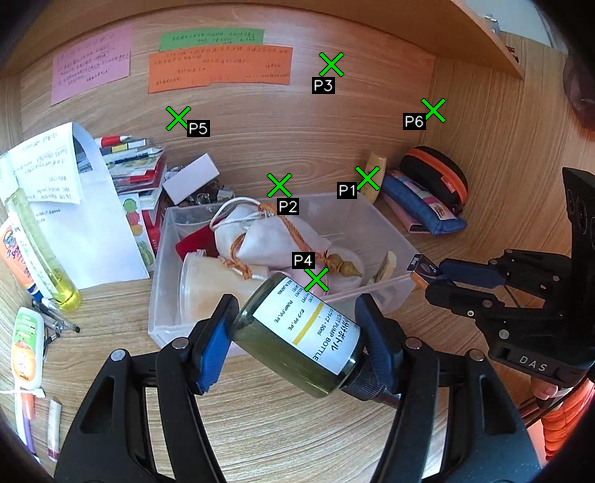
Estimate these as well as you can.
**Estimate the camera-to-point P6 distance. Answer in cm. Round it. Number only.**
37

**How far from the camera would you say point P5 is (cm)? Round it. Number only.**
26

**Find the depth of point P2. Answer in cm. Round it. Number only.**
39

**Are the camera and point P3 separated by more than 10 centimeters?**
Yep

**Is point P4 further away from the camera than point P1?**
Nope

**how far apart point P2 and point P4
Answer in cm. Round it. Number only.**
24

